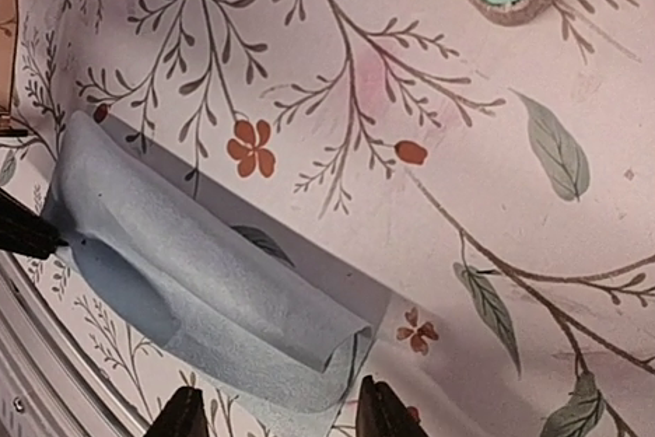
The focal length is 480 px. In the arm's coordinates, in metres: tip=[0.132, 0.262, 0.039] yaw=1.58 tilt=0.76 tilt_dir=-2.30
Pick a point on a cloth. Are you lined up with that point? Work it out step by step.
Cloth: at (219, 303)
Where the gripper would land if lowered vertically: (348, 360)
Offset right in the picture: about -0.035 m
Offset up in the picture: about 0.014 m
Picture right, in the arm's axes = (cos(yaw), sin(yaw)) = (cos(1.58), sin(1.58)) = (-0.009, 1.000)
Picture up, in the arm's axes = (-sin(yaw), cos(yaw)) = (-1.000, -0.009)
Move = offset right * picture right + offset up * picture up = -0.035 * (-0.009, 1.000) + 0.014 * (-1.000, -0.009) = (-0.014, -0.035) m
Target = tip + move = (0.132, 0.262) + (-0.014, -0.035) = (0.118, 0.227) m
Distance to move = sqrt((-0.014)^2 + (-0.035)^2) = 0.038 m
Lined up (within 0.02 m)? 0.038 >= 0.02, so no
